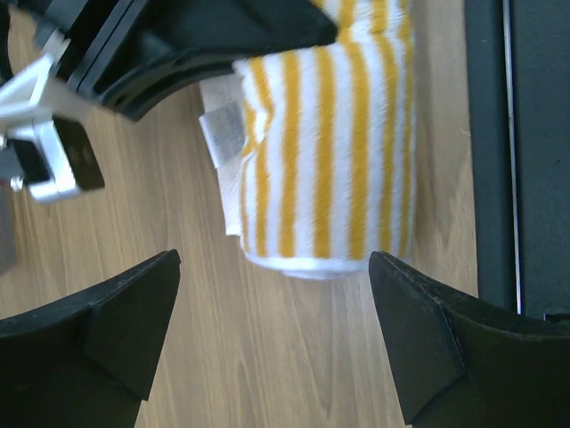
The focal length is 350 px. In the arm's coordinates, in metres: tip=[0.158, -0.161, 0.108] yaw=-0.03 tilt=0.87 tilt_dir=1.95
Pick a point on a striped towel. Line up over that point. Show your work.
Striped towel: pixel (327, 200)
Spot straight below the gripper: (300, 245)
Gap right in the picture ≈ 0.012 m
Gap up in the picture ≈ 0.022 m
Picture right, in the arm's axes = (cos(yaw), sin(yaw)) = (cos(-0.03), sin(-0.03)) = (1.000, -0.030)
Picture up, in the arm's axes = (-sin(yaw), cos(yaw)) = (0.030, 1.000)
Move = gap right × picture right + gap up × picture up = 0.012 × (1.000, -0.030) + 0.022 × (0.030, 1.000) = (0.013, 0.022) m
Target = tip + move = (0.158, -0.161) + (0.013, 0.022) = (0.171, -0.139) m
Distance to move = √(0.013² + 0.022²) = 0.026 m
Lined up before moving (within 0.02 m)? 0.026 ≥ 0.02, so no
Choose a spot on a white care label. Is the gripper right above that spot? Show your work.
White care label: pixel (223, 124)
Spot straight below the gripper: (300, 245)
Gap right in the picture ≈ -0.083 m
Gap up in the picture ≈ 0.073 m
Picture right, in the arm's axes = (cos(yaw), sin(yaw)) = (cos(-0.03), sin(-0.03)) = (1.000, -0.030)
Picture up, in the arm's axes = (-sin(yaw), cos(yaw)) = (0.030, 1.000)
Move = gap right × picture right + gap up × picture up = -0.083 × (1.000, -0.030) + 0.073 × (0.030, 1.000) = (-0.081, 0.075) m
Target = tip + move = (0.158, -0.161) + (-0.081, 0.075) = (0.077, -0.086) m
Distance to move = √((-0.081)² + 0.075²) = 0.110 m
Lined up (within 0.02 m)? 0.110 ≥ 0.02, so no
